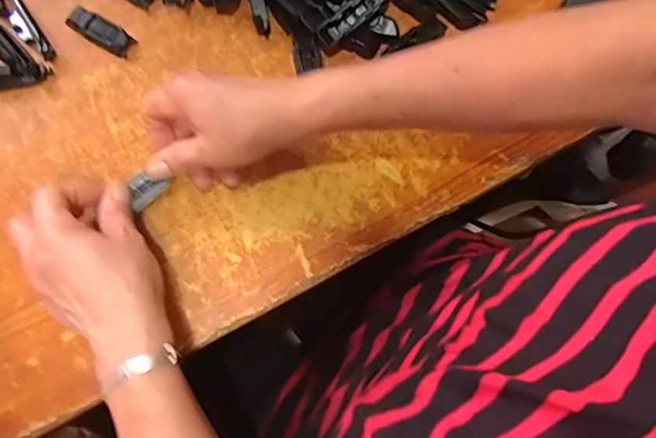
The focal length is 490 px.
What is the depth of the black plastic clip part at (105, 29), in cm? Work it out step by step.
Opposite edges: (69, 14), (131, 50)
True size ≈ 6.3 cm
Size in pixels = √((131 - 69)² + (50 - 14)²) = 72 px
Depth = focal length · true size / size in pixels = 490 · 6.3 / 72 = 42.9 cm
